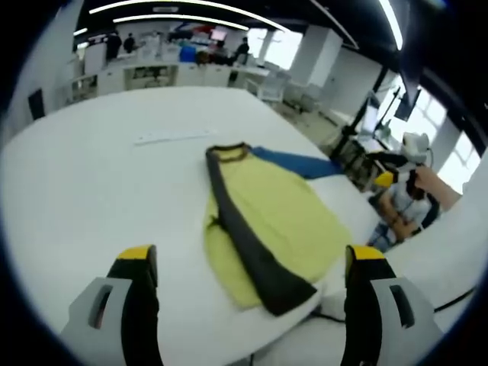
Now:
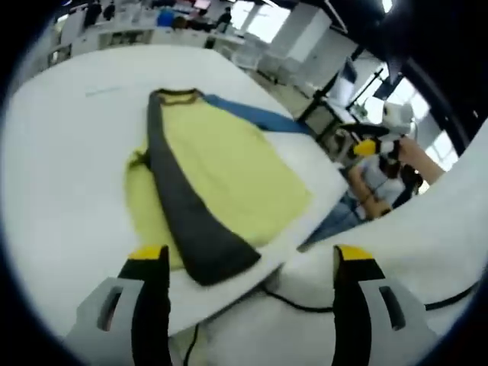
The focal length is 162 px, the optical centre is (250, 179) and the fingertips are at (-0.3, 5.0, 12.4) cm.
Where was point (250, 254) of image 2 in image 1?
[308, 288]
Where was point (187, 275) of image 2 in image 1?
[263, 309]
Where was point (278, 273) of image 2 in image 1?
[322, 296]
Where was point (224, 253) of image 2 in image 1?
[289, 290]
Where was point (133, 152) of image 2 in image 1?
[208, 215]
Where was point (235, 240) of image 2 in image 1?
[296, 279]
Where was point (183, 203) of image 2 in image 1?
[256, 255]
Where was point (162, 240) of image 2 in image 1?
[243, 286]
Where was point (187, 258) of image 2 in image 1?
[263, 297]
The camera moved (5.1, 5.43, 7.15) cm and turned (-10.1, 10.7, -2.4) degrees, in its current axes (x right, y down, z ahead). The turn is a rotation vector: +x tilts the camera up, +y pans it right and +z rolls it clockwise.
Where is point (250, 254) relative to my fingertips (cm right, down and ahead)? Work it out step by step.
In image 1: (308, 288)
Lens distortion: too large to triangulate
Estimated depth ≈ 21.2 cm
Right of the camera ≈ 0.0 cm
Down from the camera ≈ 10.6 cm
Offset = (right, down, depth) − fingertips = (0.0, 10.6, 21.2) − (-0.3, 5.0, 12.4) = (0.3, 5.6, 8.8) cm
Is that point where the fingertips would close? no
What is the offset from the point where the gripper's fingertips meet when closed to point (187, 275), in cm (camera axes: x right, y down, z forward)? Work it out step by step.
In image 1: (263, 309)
Lens distortion: too large to triangulate
Estimated depth ≈ 17.3 cm
Right of the camera ≈ -8.2 cm
Down from the camera ≈ 12.6 cm
Offset = (right, down, depth) − fingertips = (-8.2, 12.6, 17.3) − (-0.3, 5.0, 12.4) = (-7.9, 7.6, 4.9) cm
Is that point where the fingertips would close? no
